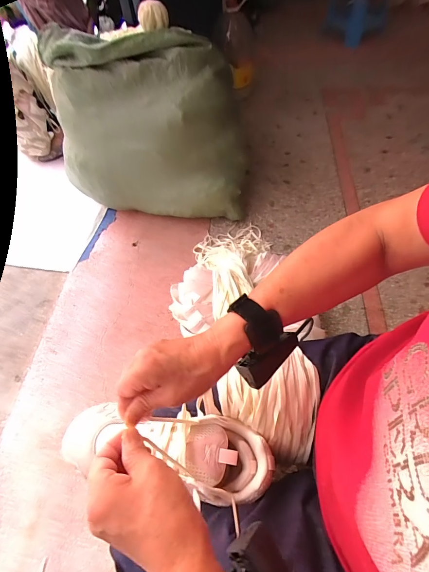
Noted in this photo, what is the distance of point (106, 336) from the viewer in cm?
95.7

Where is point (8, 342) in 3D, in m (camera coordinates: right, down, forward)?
(-0.685, 0.188, 0.992)

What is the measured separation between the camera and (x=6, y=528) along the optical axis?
716 millimetres

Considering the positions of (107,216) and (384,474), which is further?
(107,216)

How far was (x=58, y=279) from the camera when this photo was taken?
111.6cm

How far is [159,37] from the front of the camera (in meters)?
0.826

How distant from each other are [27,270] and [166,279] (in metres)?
0.555

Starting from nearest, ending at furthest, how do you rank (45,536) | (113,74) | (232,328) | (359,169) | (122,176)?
(232,328) < (45,536) < (113,74) < (122,176) < (359,169)

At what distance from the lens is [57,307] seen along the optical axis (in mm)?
1039

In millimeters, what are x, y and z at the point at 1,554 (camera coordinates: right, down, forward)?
(-492, 621, 690)

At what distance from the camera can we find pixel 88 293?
105.7cm

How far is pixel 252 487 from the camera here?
367mm

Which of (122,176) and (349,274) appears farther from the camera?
(122,176)

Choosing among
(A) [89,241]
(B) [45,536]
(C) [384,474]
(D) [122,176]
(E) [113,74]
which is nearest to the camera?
(C) [384,474]

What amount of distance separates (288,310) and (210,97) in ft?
2.773

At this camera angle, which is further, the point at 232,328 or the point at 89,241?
the point at 89,241

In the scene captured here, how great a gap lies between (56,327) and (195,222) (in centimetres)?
62.4

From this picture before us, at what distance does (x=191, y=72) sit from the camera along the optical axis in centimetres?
90.7

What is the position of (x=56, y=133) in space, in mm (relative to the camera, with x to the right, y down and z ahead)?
(-764, -740, 1445)

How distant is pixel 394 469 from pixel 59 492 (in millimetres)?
849

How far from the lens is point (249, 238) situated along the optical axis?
113.0 cm

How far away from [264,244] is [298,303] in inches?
33.78

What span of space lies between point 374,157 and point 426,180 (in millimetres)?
242
